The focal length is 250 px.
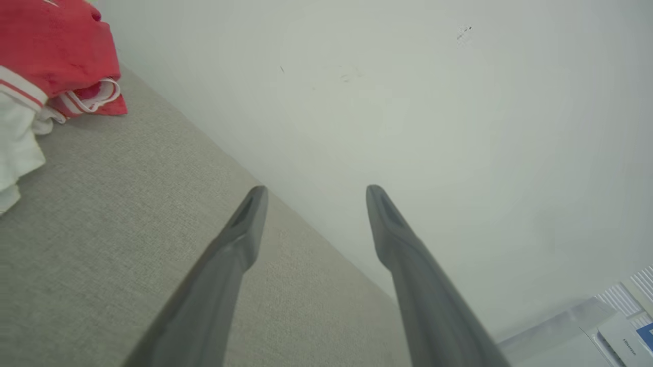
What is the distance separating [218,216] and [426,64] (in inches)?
20.82

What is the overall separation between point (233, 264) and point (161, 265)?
0.626 ft

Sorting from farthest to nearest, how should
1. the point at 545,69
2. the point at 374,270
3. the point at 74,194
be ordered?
the point at 374,270
the point at 545,69
the point at 74,194

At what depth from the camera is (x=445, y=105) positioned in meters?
0.59

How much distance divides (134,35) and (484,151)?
2.828ft

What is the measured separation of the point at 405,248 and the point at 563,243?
109.3 centimetres

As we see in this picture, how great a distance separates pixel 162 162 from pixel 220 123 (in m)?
0.31

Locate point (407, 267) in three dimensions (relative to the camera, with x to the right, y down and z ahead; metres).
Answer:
(0.023, 0.025, 0.069)

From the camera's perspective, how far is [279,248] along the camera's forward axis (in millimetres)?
368

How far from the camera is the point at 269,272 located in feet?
1.04

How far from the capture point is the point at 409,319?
63 mm

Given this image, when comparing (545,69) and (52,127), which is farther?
(545,69)

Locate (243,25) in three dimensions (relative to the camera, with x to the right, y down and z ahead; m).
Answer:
(-0.168, -0.311, 0.505)

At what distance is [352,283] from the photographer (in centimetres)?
48.6

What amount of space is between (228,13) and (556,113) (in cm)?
81.0

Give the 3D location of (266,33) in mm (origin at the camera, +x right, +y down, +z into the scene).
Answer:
(-123, -297, 514)

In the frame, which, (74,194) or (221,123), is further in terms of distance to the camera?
(221,123)

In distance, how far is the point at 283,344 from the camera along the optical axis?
0.27 m

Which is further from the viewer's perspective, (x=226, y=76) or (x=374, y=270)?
(x=374, y=270)

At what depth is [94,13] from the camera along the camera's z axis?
0.739ft

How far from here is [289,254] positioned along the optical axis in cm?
38.1

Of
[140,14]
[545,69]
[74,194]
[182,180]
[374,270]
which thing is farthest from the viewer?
[374,270]

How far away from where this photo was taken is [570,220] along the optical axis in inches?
30.11
